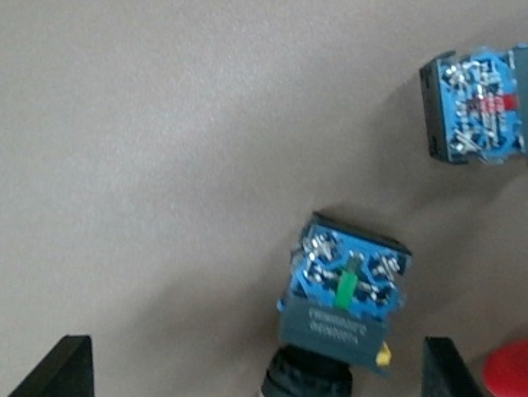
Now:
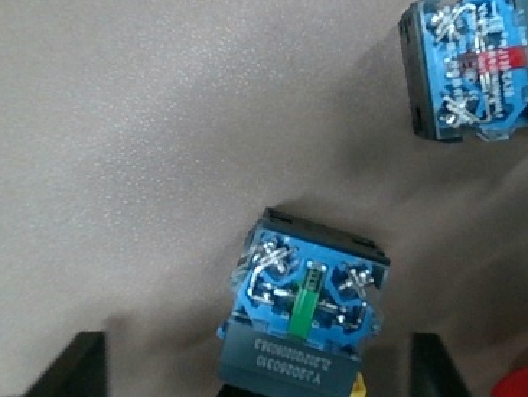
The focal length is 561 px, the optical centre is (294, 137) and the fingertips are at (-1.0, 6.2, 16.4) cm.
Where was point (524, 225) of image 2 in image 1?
[515, 229]
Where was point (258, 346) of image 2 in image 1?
[312, 315]
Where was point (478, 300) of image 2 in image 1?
[478, 287]
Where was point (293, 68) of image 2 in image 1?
[336, 102]
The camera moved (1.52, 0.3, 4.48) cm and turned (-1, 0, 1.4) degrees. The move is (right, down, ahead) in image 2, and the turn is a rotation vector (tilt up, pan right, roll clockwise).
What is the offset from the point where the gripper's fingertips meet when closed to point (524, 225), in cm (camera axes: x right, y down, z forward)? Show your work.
In image 1: (515, 229)
Lens distortion: small, but there's too little parallax to triangulate reliably
Estimated depth ≈ 16.0 cm
Right of the camera = (x - centre x) * depth / focal length = (524 - 294) * 16.0 / 561 = 6.6 cm
Down from the camera = (y - centre y) * depth / focal length = (225 - 137) * 16.0 / 561 = 2.5 cm
From the fingertips = (right, down, depth) - fingertips = (6.6, 2.5, 16.0) - (-1.0, 6.2, 16.4) = (7.6, -3.7, -0.4) cm
Between the fingers? no
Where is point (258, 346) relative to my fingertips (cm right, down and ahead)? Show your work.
In image 1: (312, 315)
Lens distortion: small
With the camera's turn undone = (312, 315) rotated by (1, 0, -1.4) degrees = (316, 304)
Shift in x = 316 - 258 = 58 px
Pixels from centre = 316 - 294 = 22 px
Depth = (focal length * move right - pixels from centre * move ahead) / shift = (561 * 1.52 - 22 * 4.48) / 58 = (852.72 - 98.56) / 58 = 754.16 / 58 = 13.0 cm
Right of the camera = (x - centre x) * depth / focal length = (258 - 294) * 13.0 / 561 = -0.8 cm
Down from the camera = (y - centre y) * depth / focal length = (346 - 137) * 13.0 / 561 = 4.8 cm
From the fingertips = (right, down, depth) - fingertips = (-0.8, 4.8, 13.0) - (-1.0, 6.2, 16.4) = (0.2, -1.4, -3.4) cm
Between the fingers? maybe
